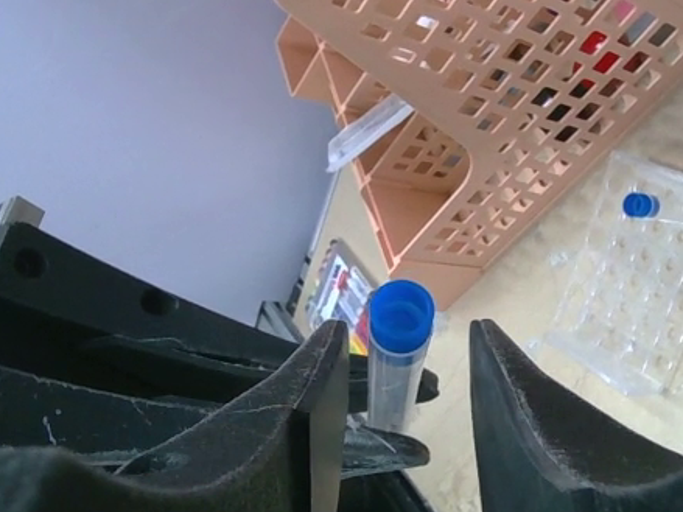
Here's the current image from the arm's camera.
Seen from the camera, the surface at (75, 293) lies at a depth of 181 mm.
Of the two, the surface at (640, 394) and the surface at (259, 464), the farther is the surface at (640, 394).
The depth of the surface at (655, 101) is 412 mm.
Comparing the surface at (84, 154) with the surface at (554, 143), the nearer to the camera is the surface at (554, 143).
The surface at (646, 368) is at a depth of 409 mm.
